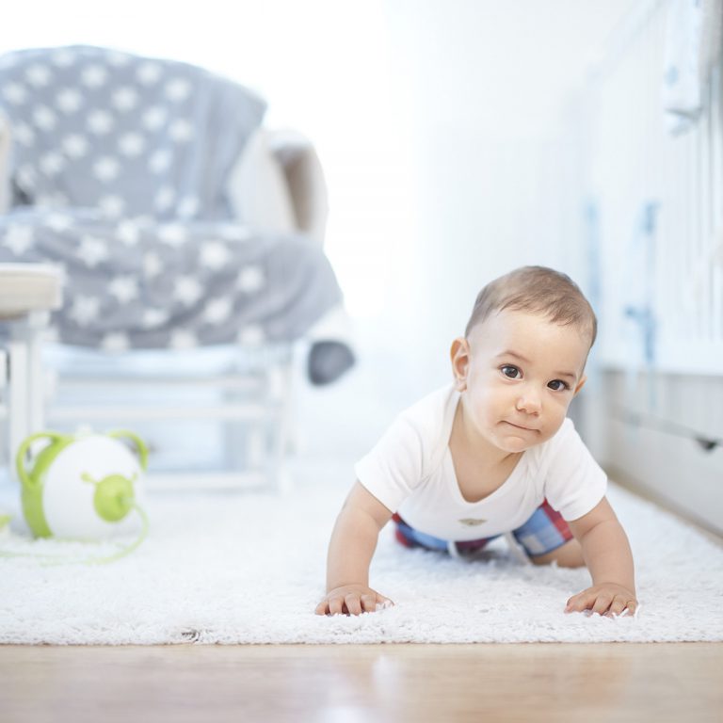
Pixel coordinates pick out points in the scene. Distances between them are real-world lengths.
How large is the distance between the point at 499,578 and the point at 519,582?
0.09ft

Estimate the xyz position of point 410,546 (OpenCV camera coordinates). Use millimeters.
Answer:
(66, 247, 1132)

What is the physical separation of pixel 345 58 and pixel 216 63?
14.4 inches

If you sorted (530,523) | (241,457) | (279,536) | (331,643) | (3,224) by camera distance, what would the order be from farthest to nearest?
(241,457)
(3,224)
(279,536)
(530,523)
(331,643)

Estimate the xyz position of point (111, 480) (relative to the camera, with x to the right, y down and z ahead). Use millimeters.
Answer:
(-341, 162, 1158)

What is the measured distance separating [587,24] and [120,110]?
1.42m

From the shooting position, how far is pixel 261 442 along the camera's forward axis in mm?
1806

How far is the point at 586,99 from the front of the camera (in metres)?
2.33

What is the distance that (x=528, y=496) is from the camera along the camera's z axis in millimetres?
934

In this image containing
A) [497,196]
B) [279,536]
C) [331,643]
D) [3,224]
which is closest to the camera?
[331,643]

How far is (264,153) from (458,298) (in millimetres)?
606

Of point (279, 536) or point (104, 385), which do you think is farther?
point (104, 385)

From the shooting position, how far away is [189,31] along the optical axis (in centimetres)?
236

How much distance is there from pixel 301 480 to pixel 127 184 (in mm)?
810

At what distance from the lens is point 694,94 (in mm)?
1253

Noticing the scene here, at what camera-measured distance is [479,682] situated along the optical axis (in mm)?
629

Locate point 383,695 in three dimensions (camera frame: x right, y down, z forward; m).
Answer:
(0.02, 0.24, 0.60)

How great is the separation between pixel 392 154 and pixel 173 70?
25.8 inches

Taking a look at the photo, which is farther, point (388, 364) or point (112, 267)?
point (388, 364)

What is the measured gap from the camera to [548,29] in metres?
2.56

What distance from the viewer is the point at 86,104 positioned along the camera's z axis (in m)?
2.01

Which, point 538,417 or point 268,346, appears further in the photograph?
point 268,346

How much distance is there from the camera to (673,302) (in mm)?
1608
